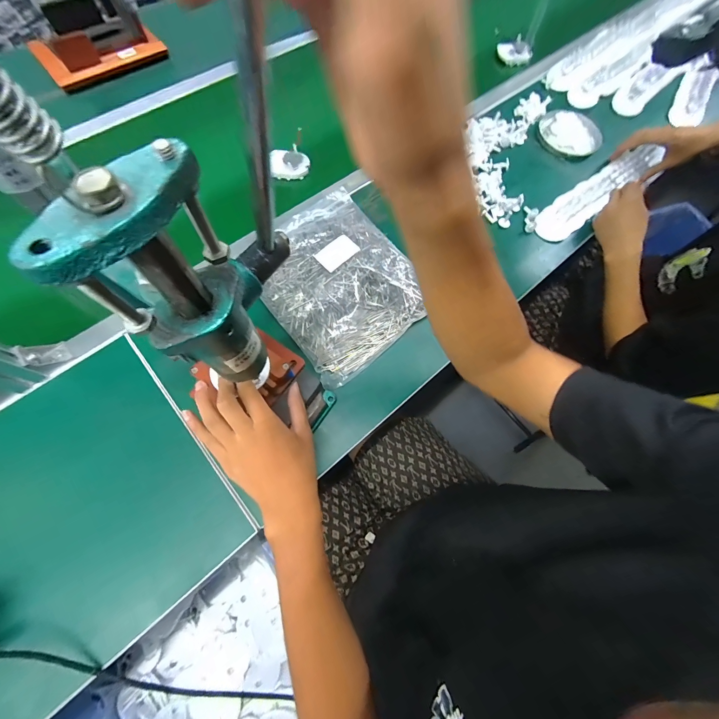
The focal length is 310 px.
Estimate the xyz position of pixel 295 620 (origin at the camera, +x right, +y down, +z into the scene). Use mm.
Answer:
(-62, 253, 303)

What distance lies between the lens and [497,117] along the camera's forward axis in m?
0.650

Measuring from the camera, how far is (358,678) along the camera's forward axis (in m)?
0.307

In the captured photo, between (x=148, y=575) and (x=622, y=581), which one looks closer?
(x=622, y=581)

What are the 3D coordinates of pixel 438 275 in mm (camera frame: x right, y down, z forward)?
(54, -58, 216)

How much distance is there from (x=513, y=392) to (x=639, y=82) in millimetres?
939

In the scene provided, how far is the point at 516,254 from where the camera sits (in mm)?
585

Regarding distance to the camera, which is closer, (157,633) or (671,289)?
(671,289)

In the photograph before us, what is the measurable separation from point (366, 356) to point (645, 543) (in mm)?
335

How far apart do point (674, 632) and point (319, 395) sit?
1.169 feet

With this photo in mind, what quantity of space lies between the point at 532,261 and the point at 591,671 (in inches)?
21.59

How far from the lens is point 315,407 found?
41.5 centimetres

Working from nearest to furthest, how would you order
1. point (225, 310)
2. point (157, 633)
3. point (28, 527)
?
point (225, 310) → point (28, 527) → point (157, 633)

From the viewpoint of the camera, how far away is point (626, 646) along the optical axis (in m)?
0.195

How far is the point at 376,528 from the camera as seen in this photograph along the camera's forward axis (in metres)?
0.518

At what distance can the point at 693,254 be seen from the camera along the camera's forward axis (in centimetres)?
49.3

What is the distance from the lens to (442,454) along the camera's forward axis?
0.599m

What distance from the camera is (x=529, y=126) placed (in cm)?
66.0

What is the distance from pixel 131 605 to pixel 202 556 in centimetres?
14.1

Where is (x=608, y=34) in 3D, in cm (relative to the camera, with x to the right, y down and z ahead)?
(60.3, -78.9, 75.7)

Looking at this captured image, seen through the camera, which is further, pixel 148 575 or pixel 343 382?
pixel 148 575

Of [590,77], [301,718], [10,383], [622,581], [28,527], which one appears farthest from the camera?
[590,77]

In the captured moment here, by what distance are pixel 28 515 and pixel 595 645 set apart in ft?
2.555
